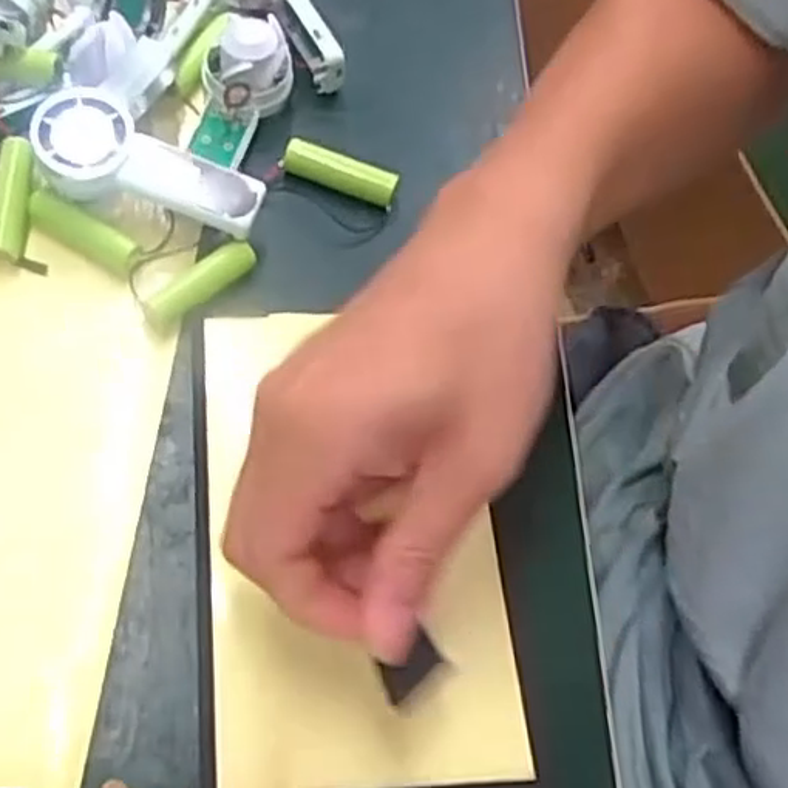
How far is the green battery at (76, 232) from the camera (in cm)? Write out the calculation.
Edge pixels: (29, 200), (134, 262)
True size ≈ 4.9 cm
Size in pixels = √((134 - 29)² + (262 - 200)²) = 122 px
Focal length ≈ 940 px
Depth = focal length · true size / size in pixels = 940 · 4.9 / 122 = 37.8 cm
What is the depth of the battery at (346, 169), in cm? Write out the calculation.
Edge pixels: (284, 152), (394, 193)
True size ≈ 5.1 cm
Size in pixels = √((394 - 284)² + (193 - 152)²) = 117 px
Depth = focal length · true size / size in pixels = 940 · 5.1 / 117 = 41.0 cm
